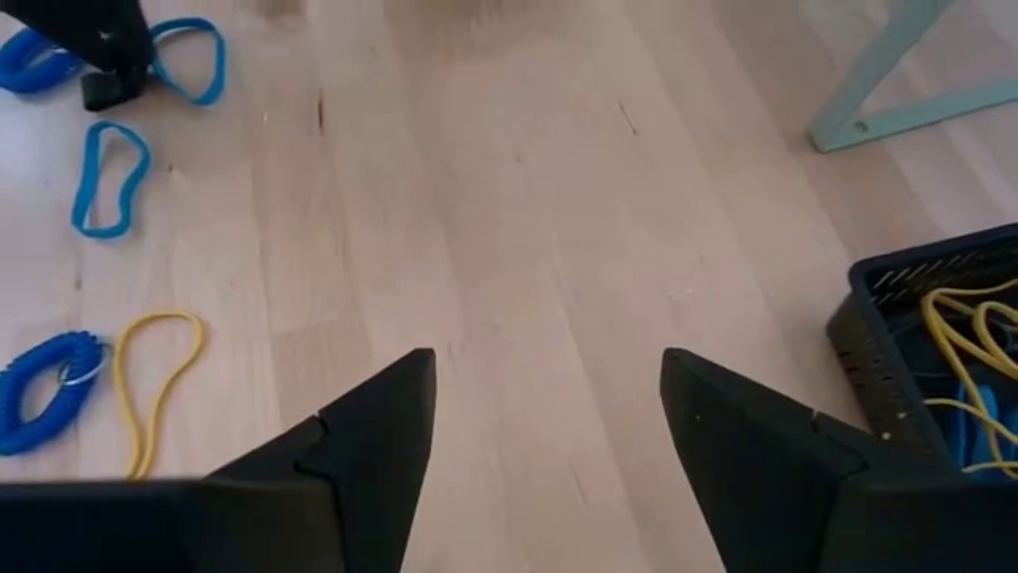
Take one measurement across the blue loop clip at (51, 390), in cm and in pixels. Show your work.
Physical size ≈ 4.7 cm
Endpoints: (51, 338), (51, 438)
Size in pixels = 438 − 338 = 100 px
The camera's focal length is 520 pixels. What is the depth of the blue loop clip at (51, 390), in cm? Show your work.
Depth = focal length × physical size / size in pixels = 520 × 4.7 / 100 = 24.4 cm
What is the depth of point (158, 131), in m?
0.299
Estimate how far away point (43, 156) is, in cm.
29.7
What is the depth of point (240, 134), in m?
0.295
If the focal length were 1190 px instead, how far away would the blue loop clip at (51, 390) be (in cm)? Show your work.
Depth = focal length × physical size / size in pixels = 1190 × 4.7 / 100 = 55.9 cm
